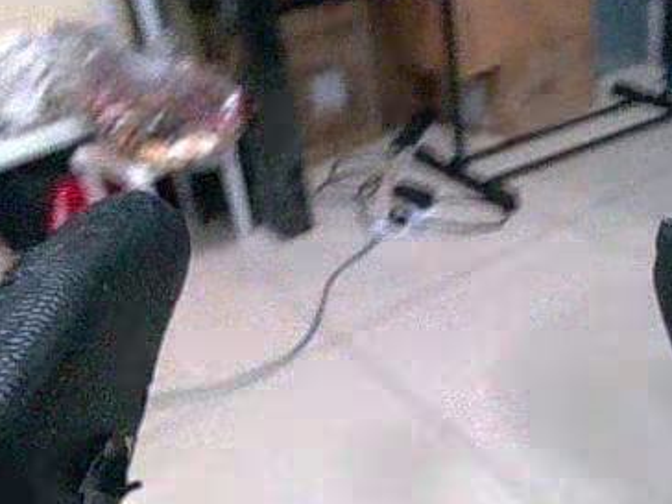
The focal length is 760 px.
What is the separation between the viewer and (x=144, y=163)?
4.587 ft

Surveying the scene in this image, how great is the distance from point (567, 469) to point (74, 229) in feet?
3.26

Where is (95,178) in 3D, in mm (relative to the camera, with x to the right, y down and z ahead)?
(-483, -151, 1538)

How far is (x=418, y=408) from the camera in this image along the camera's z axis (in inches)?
43.72

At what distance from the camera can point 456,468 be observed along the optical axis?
3.329ft

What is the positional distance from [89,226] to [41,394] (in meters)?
0.03

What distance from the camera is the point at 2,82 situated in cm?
161.3

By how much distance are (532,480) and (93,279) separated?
984mm

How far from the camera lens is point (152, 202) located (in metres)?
0.10

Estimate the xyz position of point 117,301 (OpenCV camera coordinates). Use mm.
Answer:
(-22, 5, 78)

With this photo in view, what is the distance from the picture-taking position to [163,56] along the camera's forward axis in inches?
53.30

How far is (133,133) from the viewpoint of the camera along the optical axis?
1.39 meters

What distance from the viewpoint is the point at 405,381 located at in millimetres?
1164

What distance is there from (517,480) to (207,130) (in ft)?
2.71

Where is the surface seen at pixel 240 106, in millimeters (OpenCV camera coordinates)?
(-181, -284, 1457)

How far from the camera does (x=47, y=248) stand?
8.6cm
